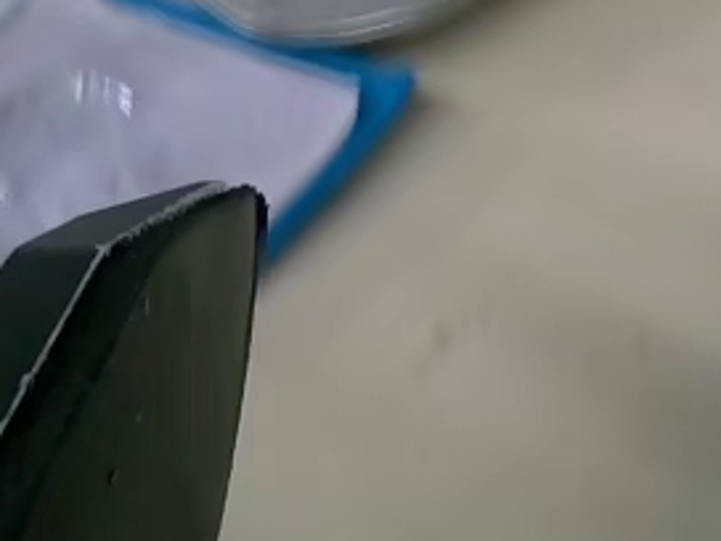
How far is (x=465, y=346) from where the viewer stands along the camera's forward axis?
21.1cm

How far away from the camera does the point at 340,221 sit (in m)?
0.248

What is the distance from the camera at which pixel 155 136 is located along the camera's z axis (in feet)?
0.944

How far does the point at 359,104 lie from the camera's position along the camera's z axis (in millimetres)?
263

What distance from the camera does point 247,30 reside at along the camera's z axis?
0.304 metres

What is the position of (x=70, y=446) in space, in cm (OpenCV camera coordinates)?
(-1.6, 1.0, 6.3)

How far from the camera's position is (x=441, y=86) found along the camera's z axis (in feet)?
0.913

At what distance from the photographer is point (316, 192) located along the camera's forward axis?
246 mm

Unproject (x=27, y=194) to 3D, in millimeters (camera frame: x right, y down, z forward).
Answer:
(-88, -21, 288)

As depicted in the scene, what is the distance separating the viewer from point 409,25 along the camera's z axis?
0.274 meters

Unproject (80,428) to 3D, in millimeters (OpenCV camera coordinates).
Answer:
(-16, 9, 64)

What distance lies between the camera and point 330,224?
0.248 m
